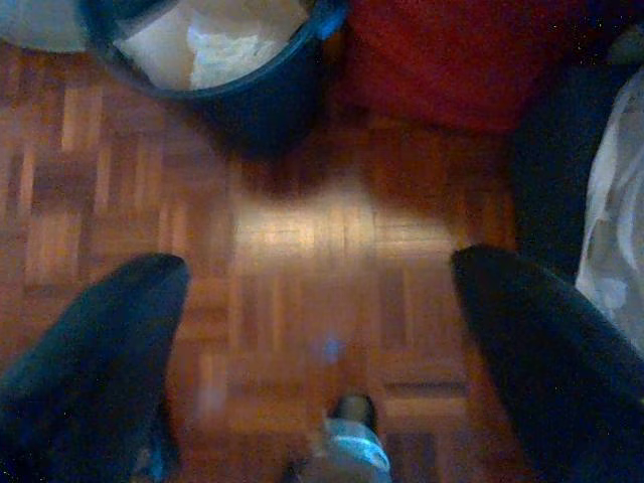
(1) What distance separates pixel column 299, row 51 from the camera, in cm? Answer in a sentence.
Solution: Seen from the camera, pixel column 299, row 51 lies at a depth of 43.2 cm.
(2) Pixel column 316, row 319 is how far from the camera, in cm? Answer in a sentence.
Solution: Pixel column 316, row 319 has a depth from the camera of 65.6 cm.
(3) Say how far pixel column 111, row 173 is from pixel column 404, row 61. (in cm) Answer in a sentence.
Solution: Measured in 3D, the distance from pixel column 111, row 173 to pixel column 404, row 61 is 54.1 cm.
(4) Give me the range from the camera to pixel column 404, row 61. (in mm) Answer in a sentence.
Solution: From where the picture was taken, pixel column 404, row 61 is about 552 mm away.
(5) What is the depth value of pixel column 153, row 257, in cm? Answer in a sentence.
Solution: In this image, the depth of pixel column 153, row 257 is roughly 9.5 cm.
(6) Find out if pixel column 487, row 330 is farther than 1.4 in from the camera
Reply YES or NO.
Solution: YES
